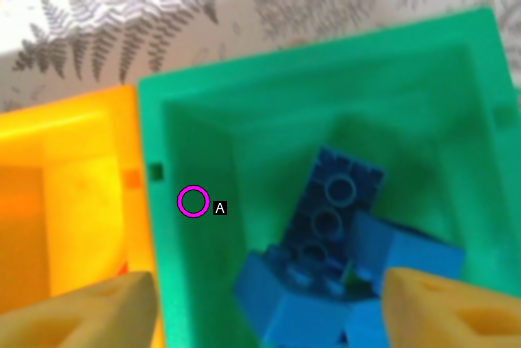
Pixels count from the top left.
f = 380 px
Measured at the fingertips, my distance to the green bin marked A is 5.8 cm.
